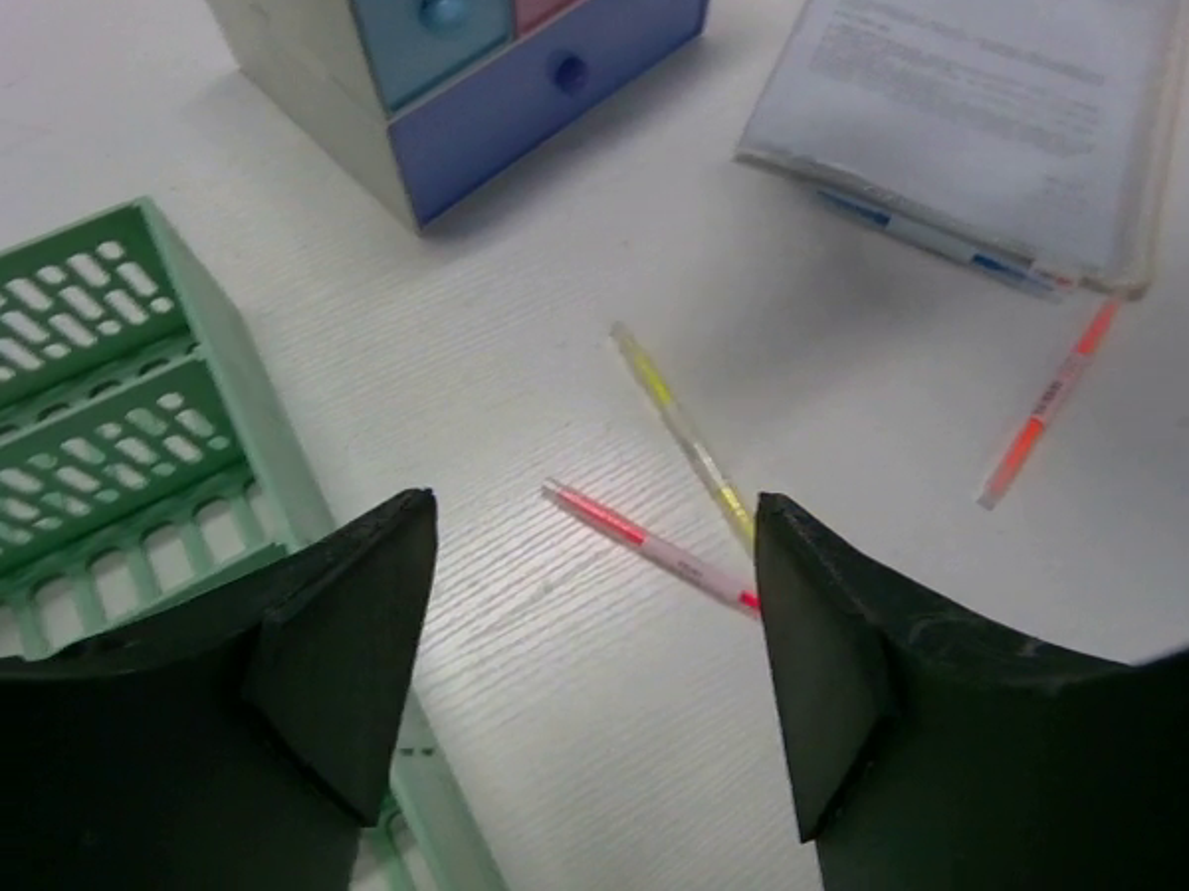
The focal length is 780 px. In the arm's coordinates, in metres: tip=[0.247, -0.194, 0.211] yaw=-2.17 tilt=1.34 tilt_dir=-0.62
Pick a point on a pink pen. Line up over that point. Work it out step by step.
Pink pen: pixel (650, 545)
Where the gripper would land: (576, 669)
Error right in the image ≈ 0.032 m
Error up in the image ≈ 0.053 m
Image right, in the arm's axes = (cos(yaw), sin(yaw)) = (cos(-2.17), sin(-2.17)) = (-0.564, -0.826)
Image up, in the arm's axes = (-sin(yaw), cos(yaw)) = (0.826, -0.564)
Move = error right · image right + error up · image up = 0.032 · (-0.564, -0.826) + 0.053 · (0.826, -0.564) = (0.026, -0.056) m
Target = tip + move = (0.247, -0.194) + (0.026, -0.056) = (0.273, -0.250) m
Distance to move = √(0.026² + (-0.056)²) = 0.062 m
Lined up already (within 0.02 m)? 0.062 ≥ 0.02, so no
